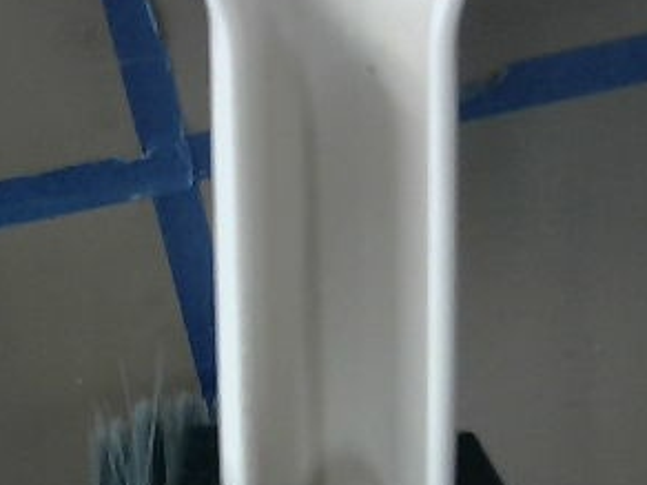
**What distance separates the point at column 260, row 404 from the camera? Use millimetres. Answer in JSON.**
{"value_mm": 142}

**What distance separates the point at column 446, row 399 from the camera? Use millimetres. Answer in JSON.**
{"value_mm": 142}

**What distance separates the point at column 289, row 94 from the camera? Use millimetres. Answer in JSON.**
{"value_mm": 143}

